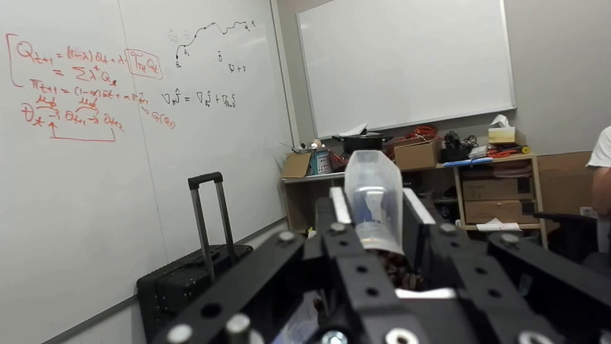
Prompt: Depth ordering question: the point at (579, 285) in front of the point at (122, 38) relative to the camera? Reply YES or NO.
Response: YES.

Prompt: Distance from the point at (442, 98) to the point at (122, 38) in meters?
Response: Approximately 1.89m.

Prompt: Please give distance of the point at (427, 29) from the point at (187, 72). (Unit: meters)
Response: Approximately 1.56m.

